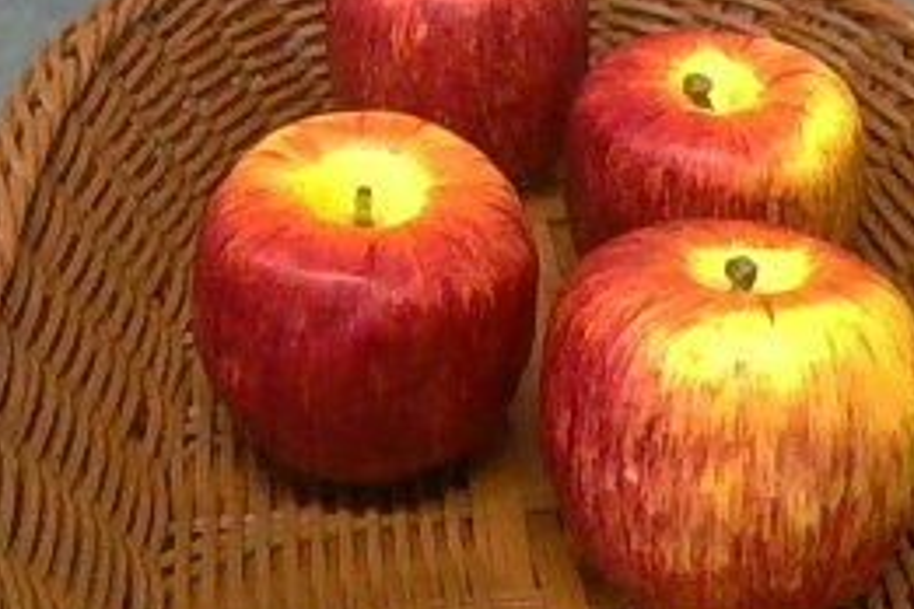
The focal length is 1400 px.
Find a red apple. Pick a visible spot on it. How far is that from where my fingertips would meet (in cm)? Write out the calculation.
Where the fingertips would meet: pixel (510, 410), depth ≈ 10.2 cm
Red apple: pixel (695, 120), depth ≈ 30.5 cm
Forward = object depth − fingertip depth = 30.5 − 10.2 = 20.3 cm
Right of the fingertips ≈ 5.8 cm
Down from the fingertips ≈ -2.0 cm
Total distance = √(forward² + right² + down²) = √(20.3² + 5.8² + (-2.0)²) = 21.2 cm
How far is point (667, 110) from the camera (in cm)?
30.9
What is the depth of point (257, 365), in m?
0.259
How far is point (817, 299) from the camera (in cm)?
23.5
